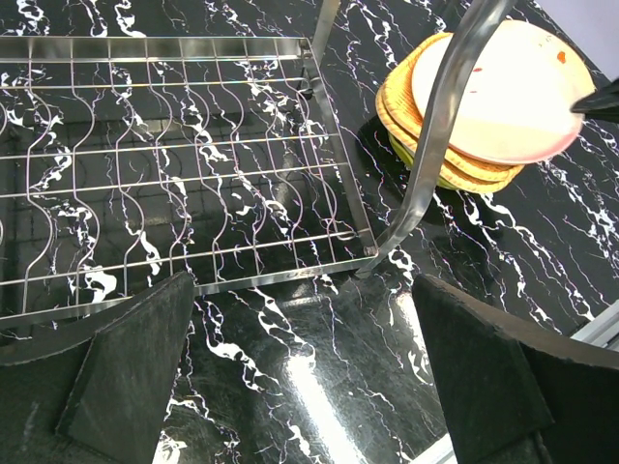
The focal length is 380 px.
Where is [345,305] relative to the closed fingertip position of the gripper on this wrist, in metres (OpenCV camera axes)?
(0.039, 0.057, 0.257)

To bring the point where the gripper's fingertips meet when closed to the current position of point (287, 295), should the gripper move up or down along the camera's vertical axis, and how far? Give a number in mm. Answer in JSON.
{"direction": "down", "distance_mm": 44}

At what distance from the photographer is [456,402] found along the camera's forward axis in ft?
0.353

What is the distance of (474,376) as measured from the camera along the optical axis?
97 mm

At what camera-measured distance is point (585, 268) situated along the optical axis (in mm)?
492

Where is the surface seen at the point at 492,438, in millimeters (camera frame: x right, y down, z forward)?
(42, 47, 87)

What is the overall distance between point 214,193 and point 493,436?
38.4cm

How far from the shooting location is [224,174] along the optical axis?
439 millimetres

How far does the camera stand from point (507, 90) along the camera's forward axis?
463 millimetres

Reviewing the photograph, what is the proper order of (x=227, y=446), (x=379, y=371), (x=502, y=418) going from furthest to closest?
1. (x=379, y=371)
2. (x=227, y=446)
3. (x=502, y=418)

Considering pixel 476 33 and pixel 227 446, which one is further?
pixel 227 446

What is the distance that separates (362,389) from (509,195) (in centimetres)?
33.4

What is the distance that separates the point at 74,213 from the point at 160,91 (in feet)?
0.605

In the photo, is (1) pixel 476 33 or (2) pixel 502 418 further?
(1) pixel 476 33

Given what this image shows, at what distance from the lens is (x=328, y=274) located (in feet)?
1.364

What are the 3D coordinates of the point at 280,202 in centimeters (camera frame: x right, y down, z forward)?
(-3.6, -3.8, 43.9)

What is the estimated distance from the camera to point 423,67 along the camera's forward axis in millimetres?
475

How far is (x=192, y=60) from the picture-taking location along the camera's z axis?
49.2cm

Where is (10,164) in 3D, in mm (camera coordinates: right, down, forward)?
(-316, -74, 392)

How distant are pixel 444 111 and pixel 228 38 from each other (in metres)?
0.371

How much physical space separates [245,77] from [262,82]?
24 millimetres

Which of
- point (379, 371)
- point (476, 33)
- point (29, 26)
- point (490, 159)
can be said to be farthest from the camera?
point (29, 26)

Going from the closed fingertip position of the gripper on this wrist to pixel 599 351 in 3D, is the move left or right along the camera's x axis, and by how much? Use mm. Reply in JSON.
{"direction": "right", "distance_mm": 60}

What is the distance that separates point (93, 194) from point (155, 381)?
35.2 centimetres

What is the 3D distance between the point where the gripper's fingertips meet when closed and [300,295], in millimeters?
255

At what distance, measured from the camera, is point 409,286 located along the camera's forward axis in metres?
0.430
